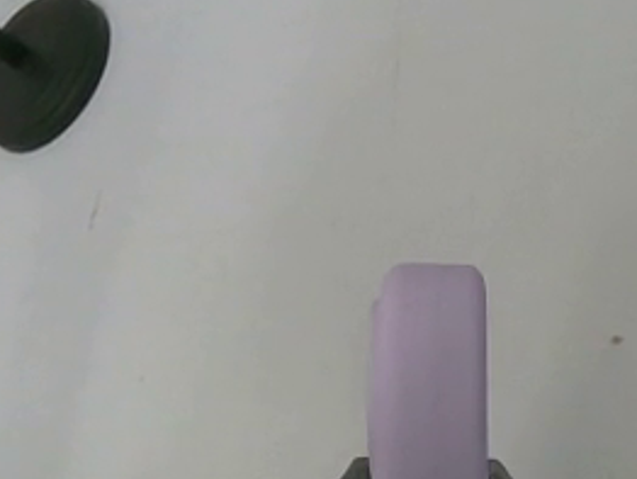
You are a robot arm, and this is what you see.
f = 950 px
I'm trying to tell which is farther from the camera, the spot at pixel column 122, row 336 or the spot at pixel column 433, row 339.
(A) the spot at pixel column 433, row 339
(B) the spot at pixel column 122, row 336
B
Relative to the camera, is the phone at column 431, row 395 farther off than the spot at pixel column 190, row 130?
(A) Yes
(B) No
B
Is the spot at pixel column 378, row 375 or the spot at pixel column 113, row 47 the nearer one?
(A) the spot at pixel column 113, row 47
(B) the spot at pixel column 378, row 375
B
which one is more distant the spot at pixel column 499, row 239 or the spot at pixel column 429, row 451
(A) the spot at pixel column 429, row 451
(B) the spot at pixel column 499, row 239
B
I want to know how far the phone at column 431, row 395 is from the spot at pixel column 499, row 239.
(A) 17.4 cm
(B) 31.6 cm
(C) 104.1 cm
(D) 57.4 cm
B
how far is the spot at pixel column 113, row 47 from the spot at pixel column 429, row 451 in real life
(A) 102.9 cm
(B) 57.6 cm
B
